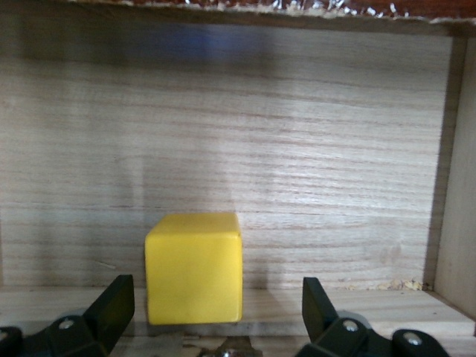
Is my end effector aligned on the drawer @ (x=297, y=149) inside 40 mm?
no
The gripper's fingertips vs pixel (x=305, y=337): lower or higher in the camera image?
The gripper's fingertips are higher in the camera image.
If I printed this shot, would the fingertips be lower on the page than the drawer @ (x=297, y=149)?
Yes.
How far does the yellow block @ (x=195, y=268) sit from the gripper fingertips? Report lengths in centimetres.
The fingertips are 2.6 cm from the yellow block @ (x=195, y=268).
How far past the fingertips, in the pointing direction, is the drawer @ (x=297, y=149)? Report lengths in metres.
Roughly 0.037 m ahead of the tips.
